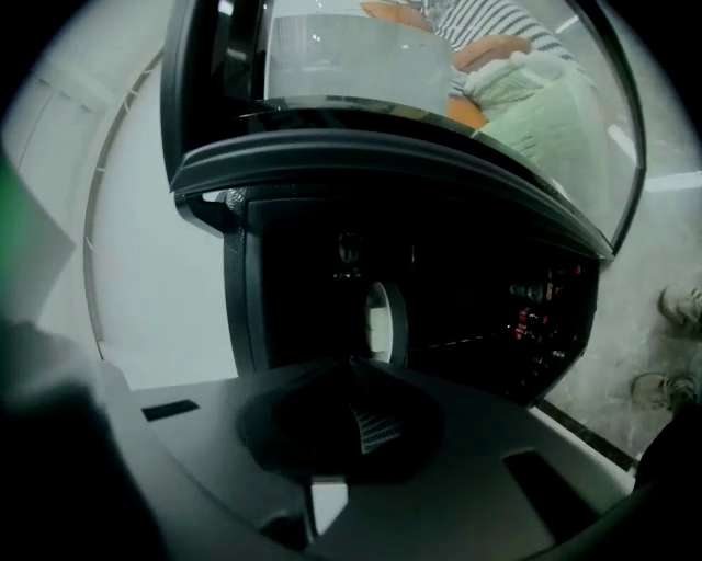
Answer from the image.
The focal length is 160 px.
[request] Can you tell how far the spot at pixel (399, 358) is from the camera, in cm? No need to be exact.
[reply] Around 20 centimeters
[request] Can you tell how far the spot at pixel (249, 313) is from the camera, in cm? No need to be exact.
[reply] Around 11 centimeters
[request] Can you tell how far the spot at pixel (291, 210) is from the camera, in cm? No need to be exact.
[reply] Around 11 centimeters
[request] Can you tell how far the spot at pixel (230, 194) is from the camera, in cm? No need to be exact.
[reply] Around 11 centimeters
